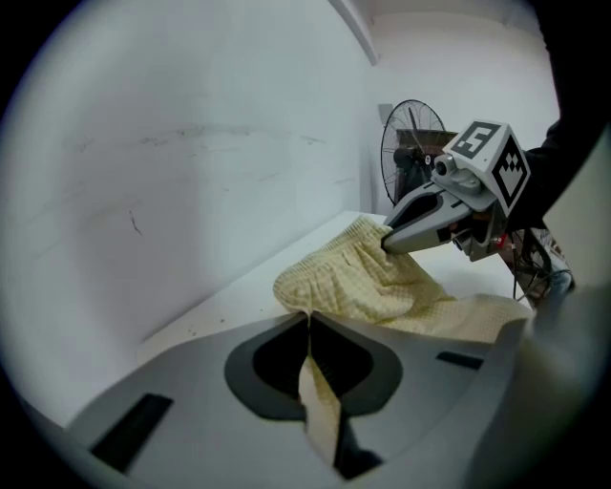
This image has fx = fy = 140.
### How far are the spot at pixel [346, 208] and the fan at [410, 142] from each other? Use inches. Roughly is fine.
About 28 in apart.

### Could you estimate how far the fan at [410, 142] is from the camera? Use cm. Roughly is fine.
Maybe 72 cm.

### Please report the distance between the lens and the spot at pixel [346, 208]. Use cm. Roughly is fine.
Estimated at 71 cm.

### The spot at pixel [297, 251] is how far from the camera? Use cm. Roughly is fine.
About 39 cm.

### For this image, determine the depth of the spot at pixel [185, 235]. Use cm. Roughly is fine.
Depth: 20 cm.

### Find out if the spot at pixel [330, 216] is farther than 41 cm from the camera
Yes

